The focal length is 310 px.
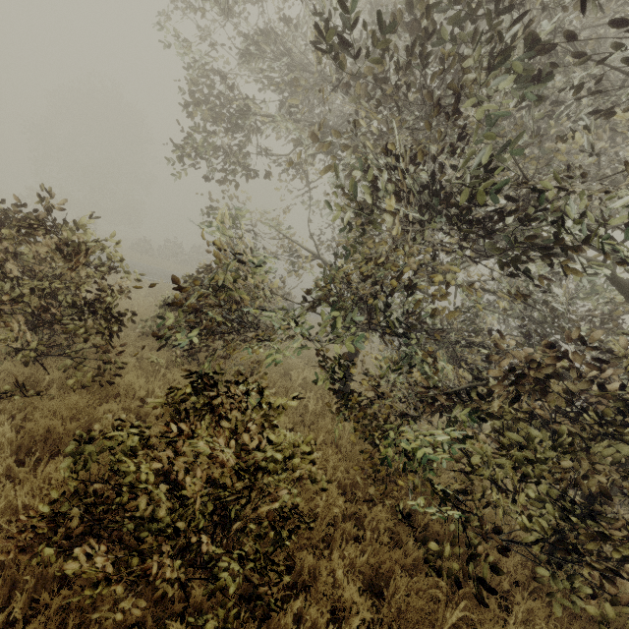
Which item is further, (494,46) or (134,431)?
(494,46)

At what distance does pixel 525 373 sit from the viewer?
345 cm

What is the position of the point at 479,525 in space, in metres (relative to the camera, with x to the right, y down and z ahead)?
(2.03, 2.60, 3.88)

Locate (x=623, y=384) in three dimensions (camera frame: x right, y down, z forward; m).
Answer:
(3.24, 0.74, 3.29)

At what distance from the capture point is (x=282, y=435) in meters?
2.45

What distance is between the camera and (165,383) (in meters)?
6.47

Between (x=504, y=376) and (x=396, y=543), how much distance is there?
10.3ft

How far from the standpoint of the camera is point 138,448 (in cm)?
257

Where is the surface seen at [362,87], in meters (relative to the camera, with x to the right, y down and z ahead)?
(0.63, -3.00, 4.16)

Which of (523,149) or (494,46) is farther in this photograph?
(494,46)

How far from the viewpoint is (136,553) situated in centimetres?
232

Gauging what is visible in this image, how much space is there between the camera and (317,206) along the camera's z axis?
38.5ft

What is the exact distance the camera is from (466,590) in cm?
324

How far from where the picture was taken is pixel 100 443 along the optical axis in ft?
8.36

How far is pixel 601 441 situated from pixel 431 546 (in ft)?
7.73

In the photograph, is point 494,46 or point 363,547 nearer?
point 494,46

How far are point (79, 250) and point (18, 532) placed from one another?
341cm

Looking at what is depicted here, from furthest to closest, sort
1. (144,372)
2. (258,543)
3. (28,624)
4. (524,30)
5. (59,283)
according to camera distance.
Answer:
(144,372) → (59,283) → (524,30) → (28,624) → (258,543)

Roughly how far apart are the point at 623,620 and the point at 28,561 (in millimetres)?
6521

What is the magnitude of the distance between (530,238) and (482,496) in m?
4.18

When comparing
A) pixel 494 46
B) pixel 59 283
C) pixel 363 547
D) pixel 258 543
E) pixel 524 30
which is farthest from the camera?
pixel 59 283
